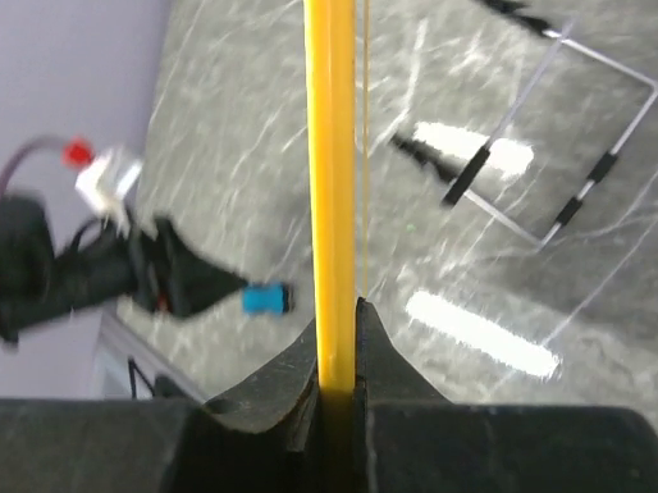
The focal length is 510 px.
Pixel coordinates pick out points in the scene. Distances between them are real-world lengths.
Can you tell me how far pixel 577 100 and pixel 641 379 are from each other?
228mm

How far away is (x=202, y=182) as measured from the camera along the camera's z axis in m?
0.730

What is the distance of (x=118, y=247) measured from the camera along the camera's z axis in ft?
1.516

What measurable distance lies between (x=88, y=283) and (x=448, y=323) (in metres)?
0.325

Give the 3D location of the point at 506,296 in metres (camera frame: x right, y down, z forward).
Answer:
(0.159, 0.045, 0.440)

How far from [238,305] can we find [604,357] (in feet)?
1.479

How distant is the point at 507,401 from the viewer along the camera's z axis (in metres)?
0.439

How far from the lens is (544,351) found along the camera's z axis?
0.417 m

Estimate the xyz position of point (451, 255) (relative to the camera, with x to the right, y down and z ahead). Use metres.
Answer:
(0.117, 0.009, 0.475)

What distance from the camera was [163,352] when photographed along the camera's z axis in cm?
80.2

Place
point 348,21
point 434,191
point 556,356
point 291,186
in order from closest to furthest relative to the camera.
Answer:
point 348,21, point 556,356, point 434,191, point 291,186

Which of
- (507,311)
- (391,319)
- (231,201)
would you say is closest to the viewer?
(507,311)

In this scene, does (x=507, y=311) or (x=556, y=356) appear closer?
(x=556, y=356)

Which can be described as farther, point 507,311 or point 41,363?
point 41,363

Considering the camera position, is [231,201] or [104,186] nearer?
[104,186]

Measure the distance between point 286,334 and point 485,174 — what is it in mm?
313

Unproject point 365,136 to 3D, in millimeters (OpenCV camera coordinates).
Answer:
(40, -118, 539)

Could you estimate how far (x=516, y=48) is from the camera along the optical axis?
430 mm

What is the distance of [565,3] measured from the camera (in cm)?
40.2

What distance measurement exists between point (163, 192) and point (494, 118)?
536mm

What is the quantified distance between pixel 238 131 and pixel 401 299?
1.071ft

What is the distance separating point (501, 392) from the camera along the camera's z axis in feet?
1.455

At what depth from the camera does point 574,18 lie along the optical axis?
15.69 inches
